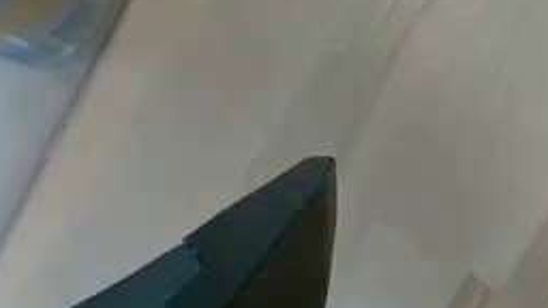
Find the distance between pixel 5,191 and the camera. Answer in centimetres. It's about 26.0 centimetres away.
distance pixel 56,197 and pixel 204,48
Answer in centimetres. They're about 7.1 centimetres apart.
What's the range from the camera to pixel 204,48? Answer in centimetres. Around 24.3 centimetres.
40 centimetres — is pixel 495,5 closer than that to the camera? Yep.
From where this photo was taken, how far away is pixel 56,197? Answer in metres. 0.255 metres or so.
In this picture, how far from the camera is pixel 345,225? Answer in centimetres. It's 22.3 centimetres away.
